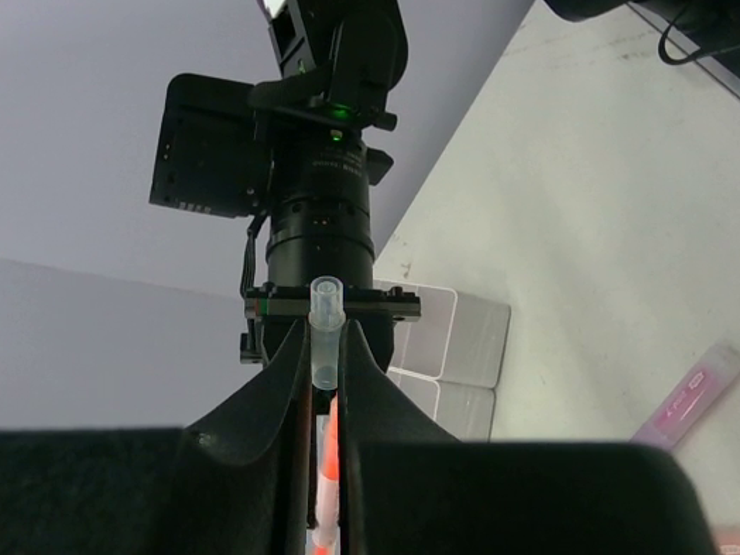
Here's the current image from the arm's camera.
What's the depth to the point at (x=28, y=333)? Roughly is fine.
About 84 cm.
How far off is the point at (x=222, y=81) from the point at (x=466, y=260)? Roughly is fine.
About 46 cm.
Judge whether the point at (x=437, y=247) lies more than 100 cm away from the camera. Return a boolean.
False
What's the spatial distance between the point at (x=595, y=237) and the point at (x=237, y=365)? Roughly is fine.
About 65 cm.
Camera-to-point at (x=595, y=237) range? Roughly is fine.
About 50 cm.
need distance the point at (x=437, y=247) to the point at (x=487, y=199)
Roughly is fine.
About 12 cm.
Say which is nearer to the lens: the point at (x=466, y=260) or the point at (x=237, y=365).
The point at (x=466, y=260).
